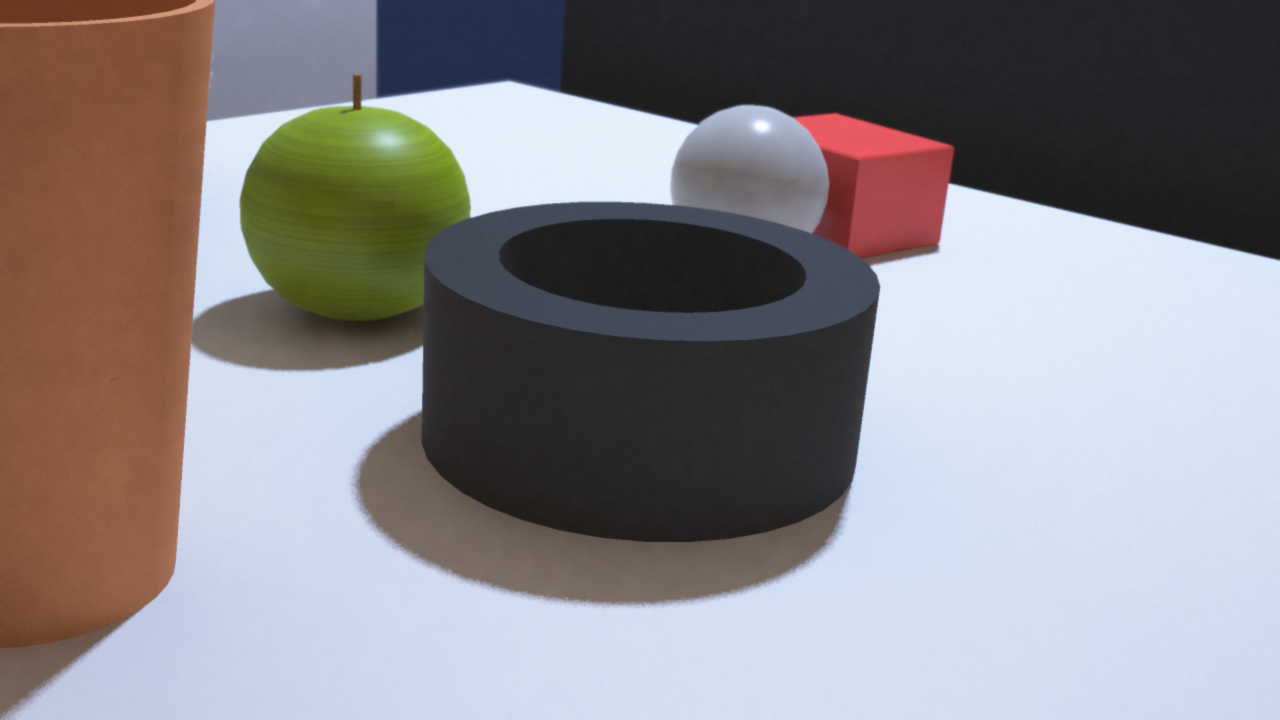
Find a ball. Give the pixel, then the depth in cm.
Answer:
(752,168), 48.7 cm

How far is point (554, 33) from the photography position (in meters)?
2.873

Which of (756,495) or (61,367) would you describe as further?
(756,495)

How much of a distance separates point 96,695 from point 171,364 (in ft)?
0.199

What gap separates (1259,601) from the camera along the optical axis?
12.36 inches

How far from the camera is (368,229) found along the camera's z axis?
0.404 metres

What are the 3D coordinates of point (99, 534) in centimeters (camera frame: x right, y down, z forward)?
(-9.9, 3.2, 26.4)

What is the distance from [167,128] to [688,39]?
0.592 m

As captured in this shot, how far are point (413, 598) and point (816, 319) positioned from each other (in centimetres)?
10.8

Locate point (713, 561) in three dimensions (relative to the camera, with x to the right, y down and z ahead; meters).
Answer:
(0.016, 0.044, 0.314)

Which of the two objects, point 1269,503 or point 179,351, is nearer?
point 179,351

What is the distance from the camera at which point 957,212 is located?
0.615m

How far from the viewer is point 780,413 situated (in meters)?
0.318

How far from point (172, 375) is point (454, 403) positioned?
0.255 feet

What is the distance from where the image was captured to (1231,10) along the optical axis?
2.040ft

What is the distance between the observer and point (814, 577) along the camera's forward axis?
1.018 feet

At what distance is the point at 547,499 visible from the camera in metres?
0.321

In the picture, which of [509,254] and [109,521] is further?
[509,254]
